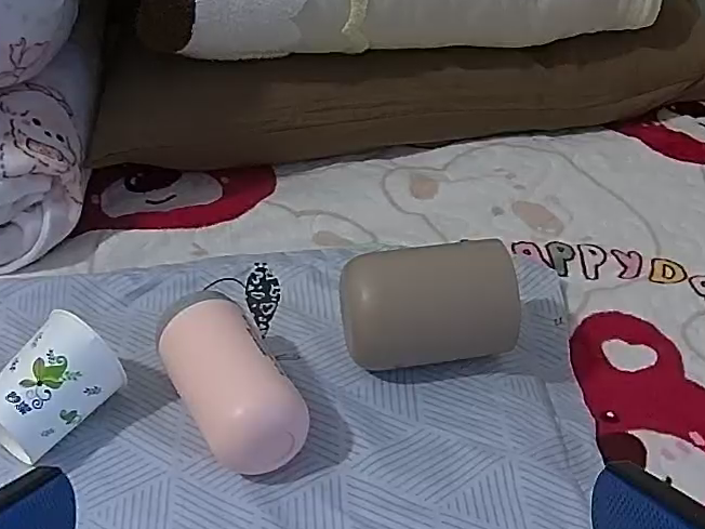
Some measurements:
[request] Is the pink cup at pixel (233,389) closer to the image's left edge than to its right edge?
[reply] yes
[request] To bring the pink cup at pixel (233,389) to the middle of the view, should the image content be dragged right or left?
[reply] right
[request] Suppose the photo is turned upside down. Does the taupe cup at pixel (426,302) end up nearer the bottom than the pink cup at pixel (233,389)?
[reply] yes
